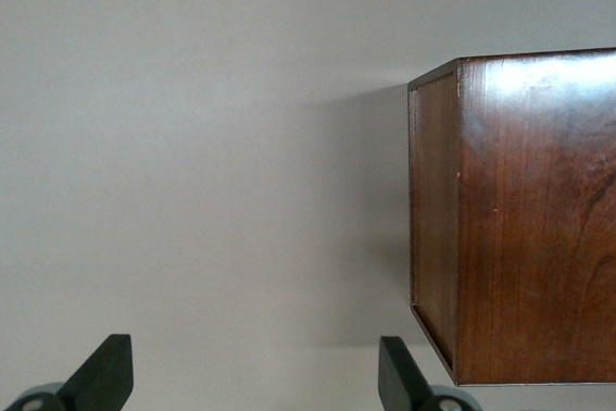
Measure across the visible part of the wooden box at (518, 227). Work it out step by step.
Physical size ≈ 33.7 cm
Opposite edges: (516, 56), (521, 382)
Size in pixels = √((521 − 516)² + (382 − 56)²) = 326 px
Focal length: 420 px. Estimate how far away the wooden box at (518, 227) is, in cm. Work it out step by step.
Distance = focal length × physical size ÷ size in pixels = 420 × 33.7 ÷ 326 = 43.4 cm
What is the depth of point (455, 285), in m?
0.441
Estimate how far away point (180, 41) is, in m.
0.624
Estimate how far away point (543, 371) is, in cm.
44.3
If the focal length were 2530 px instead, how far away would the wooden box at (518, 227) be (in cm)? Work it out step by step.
Distance = focal length × physical size ÷ size in pixels = 2530 × 33.7 ÷ 326 = 261.5 cm
